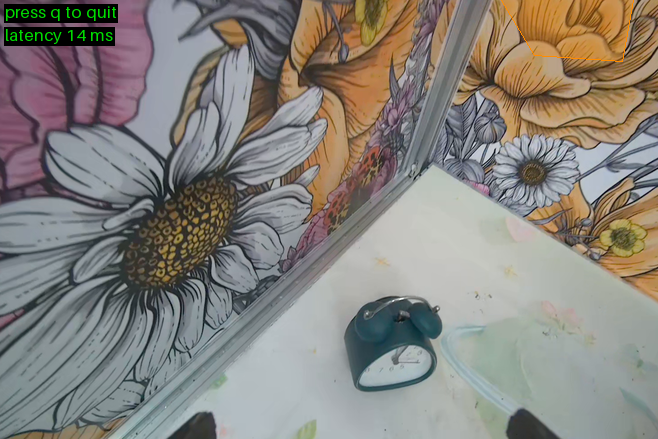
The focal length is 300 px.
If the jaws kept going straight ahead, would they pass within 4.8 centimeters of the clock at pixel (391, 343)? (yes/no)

No

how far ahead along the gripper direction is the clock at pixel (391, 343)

15.6 centimeters

